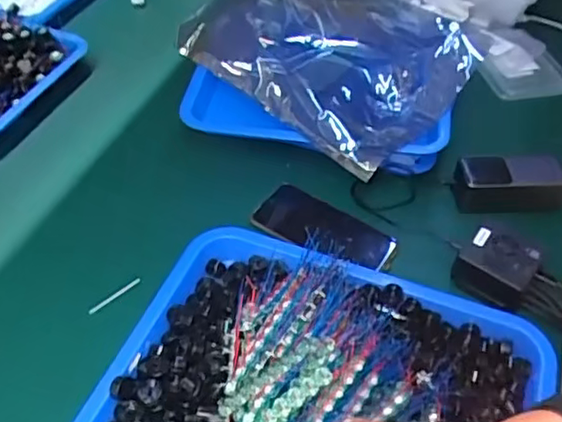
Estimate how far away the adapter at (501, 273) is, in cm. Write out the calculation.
Edges: (459, 248), (528, 286)
Actual size ≈ 8.6 cm
Apparent size = √((528 − 459)² + (286 − 248)²) = 79 px
Focal length ≈ 610 px
Depth = focal length × actual size ÷ apparent size = 610 × 8.6 ÷ 79 = 66.4 cm
